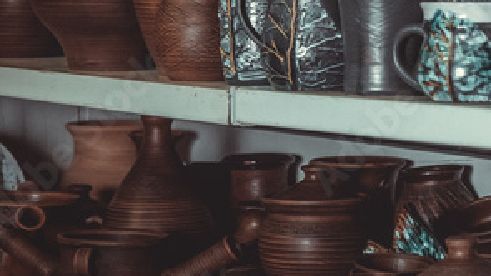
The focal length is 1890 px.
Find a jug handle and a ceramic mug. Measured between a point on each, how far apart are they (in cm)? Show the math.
Jug handle: at (398, 54), depth ≈ 188.3 cm
Ceramic mug: at (461, 52), depth ≈ 181.9 cm
Gap in the image plane ≈ 6.0 cm
Depth gap = 188.3 - 181.9 = 6.4 cm
Distance = √(gap in the image plane² + depth gap²) = √(6.0² + 6.4²) = 8.8 cm
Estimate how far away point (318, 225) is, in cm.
209.5
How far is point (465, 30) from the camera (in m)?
1.821
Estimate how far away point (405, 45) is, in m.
1.899
